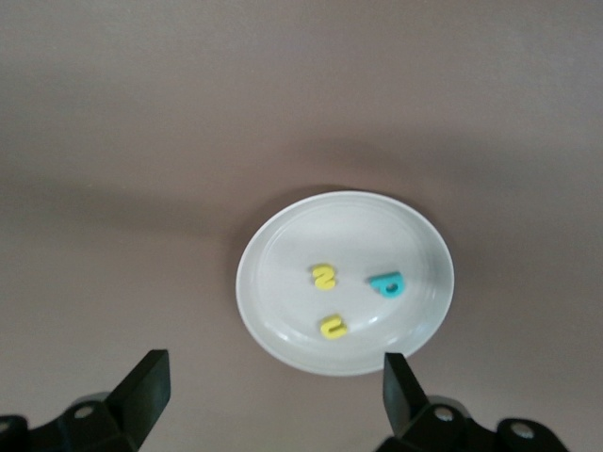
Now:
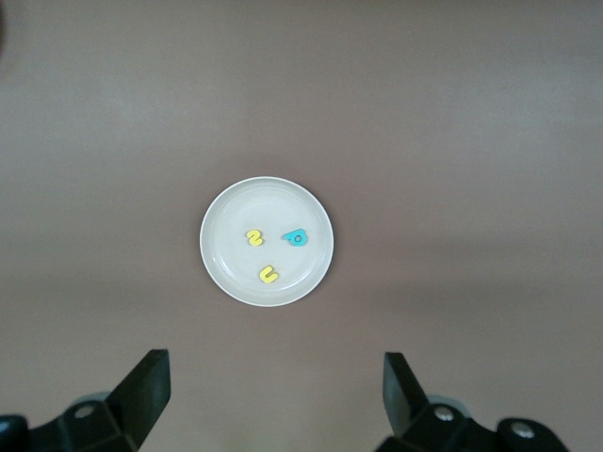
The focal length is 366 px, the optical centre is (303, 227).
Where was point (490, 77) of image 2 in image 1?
out of view
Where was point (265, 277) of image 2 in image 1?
[328, 331]
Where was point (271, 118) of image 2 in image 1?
[394, 81]
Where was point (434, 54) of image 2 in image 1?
out of view
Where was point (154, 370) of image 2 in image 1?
on the gripper
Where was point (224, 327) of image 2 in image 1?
[254, 380]
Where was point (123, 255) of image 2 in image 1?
[110, 269]
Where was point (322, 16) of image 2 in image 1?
out of view
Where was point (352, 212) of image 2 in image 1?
[485, 258]
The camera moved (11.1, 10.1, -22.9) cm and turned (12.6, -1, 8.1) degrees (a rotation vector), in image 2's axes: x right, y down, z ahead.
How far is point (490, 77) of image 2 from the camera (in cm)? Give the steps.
In image 1: out of view, so can't triangulate
Depth by eye ≈ 52.1 cm
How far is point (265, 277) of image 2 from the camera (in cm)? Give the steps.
In image 1: (328, 331)
Lens distortion: small
Without the rotation = (328, 331) rotated by (-12.6, 1, -8.1) degrees = (359, 420)
Disparity in y = 420 - 277 = 143 px
Pixels from centre = 420 - 227 = 193 px
Depth = (focal length · move down - pixels from centre · move ahead) / disparity = (366 · 10.1 - 193 · (-22.9)) / 143 = (3696.6 - (-4419.7)) / 143 = 8116.3 / 143 = 56.8 cm
